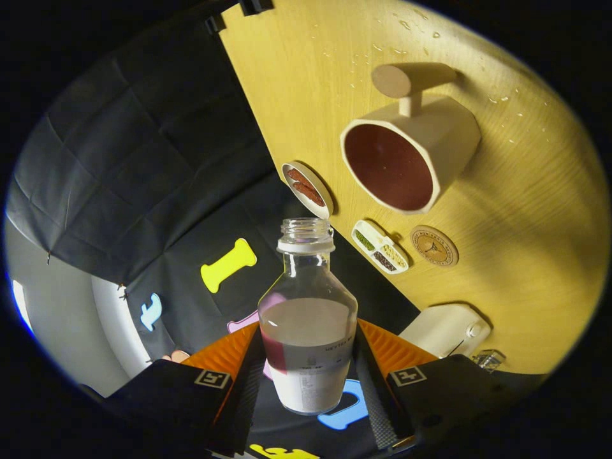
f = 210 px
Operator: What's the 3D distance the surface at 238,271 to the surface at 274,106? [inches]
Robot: 28.0 inches.
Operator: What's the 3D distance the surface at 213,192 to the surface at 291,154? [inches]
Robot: 24.3 inches.
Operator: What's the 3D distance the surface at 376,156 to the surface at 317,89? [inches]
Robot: 7.8 inches.
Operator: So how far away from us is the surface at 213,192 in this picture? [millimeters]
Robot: 977 millimeters.
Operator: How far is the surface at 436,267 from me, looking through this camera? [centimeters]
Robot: 34.3 centimeters.
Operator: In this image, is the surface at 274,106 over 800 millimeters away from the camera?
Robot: No.
